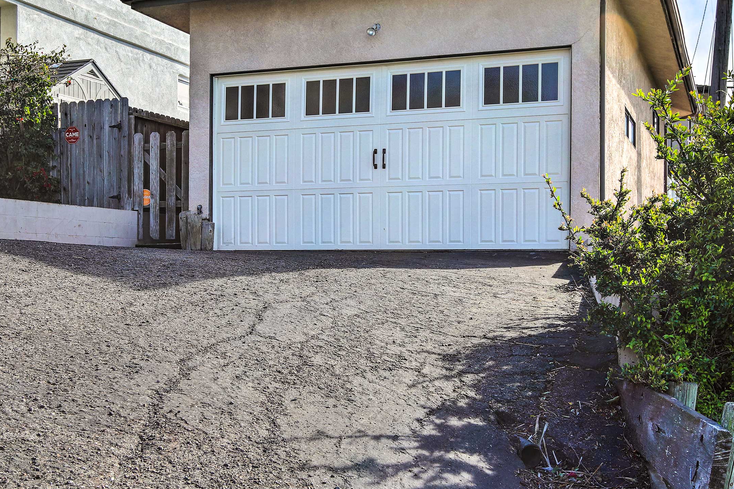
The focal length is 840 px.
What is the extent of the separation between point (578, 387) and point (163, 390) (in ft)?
7.20

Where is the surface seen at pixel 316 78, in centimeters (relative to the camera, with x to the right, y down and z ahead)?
(-69, -223, 1138)

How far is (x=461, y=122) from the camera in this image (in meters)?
10.7

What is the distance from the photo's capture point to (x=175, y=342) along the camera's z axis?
194 inches

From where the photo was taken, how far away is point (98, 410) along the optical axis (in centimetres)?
379

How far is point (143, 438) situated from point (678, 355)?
7.63 feet

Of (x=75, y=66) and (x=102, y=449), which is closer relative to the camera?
(x=102, y=449)

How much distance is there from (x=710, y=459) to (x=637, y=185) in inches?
471

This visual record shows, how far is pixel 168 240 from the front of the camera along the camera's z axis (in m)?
12.2

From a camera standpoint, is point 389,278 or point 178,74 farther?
point 178,74

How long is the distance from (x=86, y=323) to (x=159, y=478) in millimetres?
2184

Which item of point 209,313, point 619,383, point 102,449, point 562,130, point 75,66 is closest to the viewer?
point 102,449

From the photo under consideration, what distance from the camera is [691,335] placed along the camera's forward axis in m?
3.93

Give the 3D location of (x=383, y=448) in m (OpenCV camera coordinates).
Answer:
(0.07, 0.92, 3.77)

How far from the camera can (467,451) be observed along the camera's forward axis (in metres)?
3.85

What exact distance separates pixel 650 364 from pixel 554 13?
7623mm

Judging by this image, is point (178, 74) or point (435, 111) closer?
point (435, 111)

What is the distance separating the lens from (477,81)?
1071cm

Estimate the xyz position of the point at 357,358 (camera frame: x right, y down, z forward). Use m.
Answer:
(-0.06, 0.67, 4.92)

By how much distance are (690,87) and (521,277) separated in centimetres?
976

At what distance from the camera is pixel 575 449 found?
3.95 m

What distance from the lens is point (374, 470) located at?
3.55m

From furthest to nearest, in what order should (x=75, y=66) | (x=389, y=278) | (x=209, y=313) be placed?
1. (x=75, y=66)
2. (x=389, y=278)
3. (x=209, y=313)
